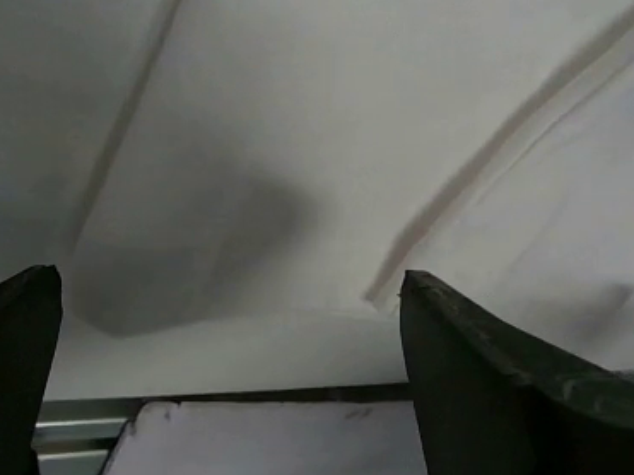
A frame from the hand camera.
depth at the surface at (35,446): 209 mm
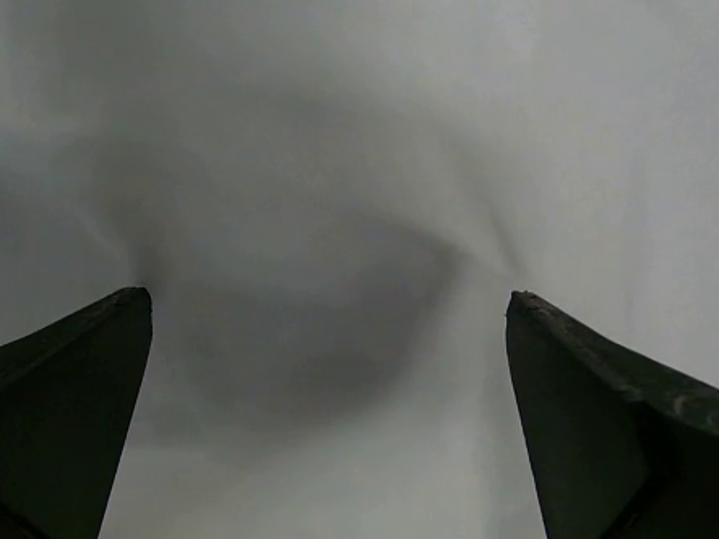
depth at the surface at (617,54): 156 mm
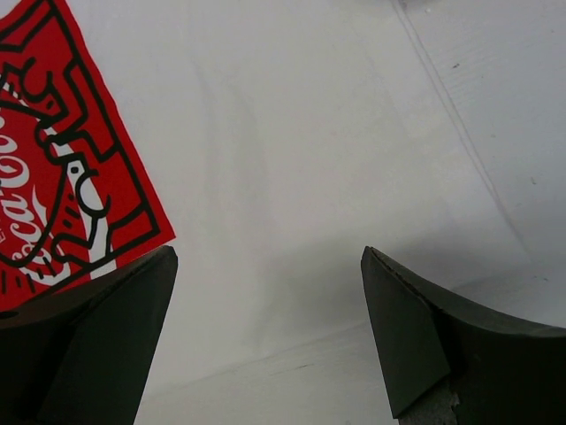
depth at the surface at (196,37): 260 mm
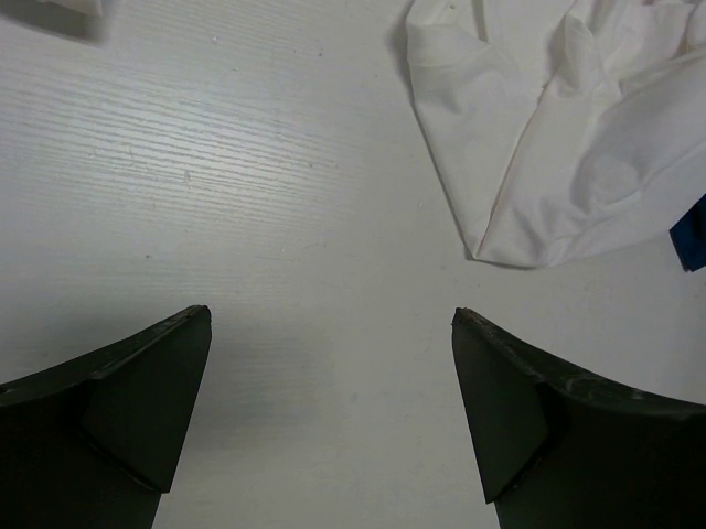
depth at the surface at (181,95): 250 mm
